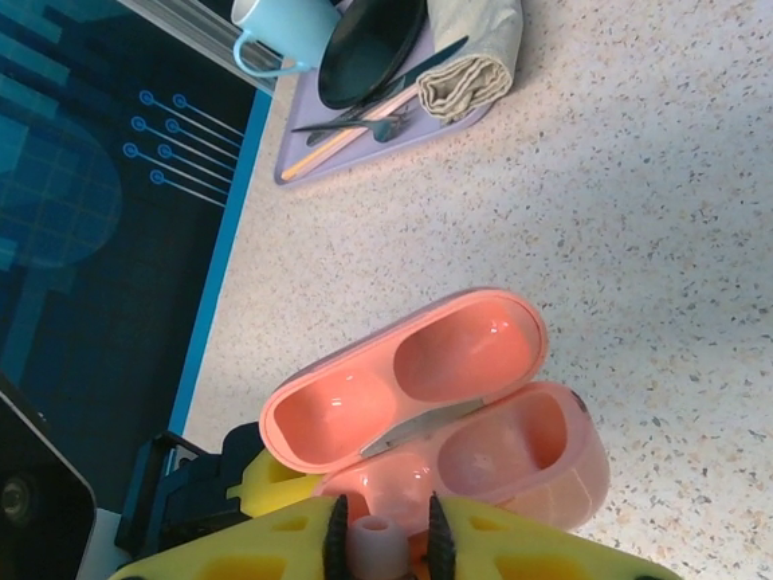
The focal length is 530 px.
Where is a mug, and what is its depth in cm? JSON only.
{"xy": [295, 27], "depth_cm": 54.9}
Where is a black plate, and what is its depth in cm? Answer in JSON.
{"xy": [376, 32], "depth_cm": 50.6}
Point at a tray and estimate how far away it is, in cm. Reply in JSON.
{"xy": [307, 110], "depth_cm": 58.9}
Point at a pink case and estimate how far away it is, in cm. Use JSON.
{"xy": [526, 453], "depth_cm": 9.8}
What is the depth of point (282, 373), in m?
0.499
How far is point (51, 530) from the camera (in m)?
0.102
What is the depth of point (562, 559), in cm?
6.8
